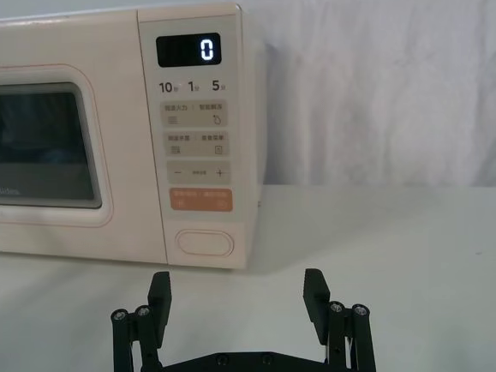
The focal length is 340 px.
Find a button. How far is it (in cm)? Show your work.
Position in the image: (194, 241)
Endpoints: (175, 240), (233, 244)
Apparent size = √((233 − 175)² + (244 − 240)²) = 58 px
Actual size ≈ 5.6 cm
Depth = focal length × actual size ÷ apparent size = 340 × 5.6 ÷ 58 = 32.8 cm
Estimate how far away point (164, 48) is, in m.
0.268
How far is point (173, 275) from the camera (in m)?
0.345
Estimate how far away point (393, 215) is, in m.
0.445
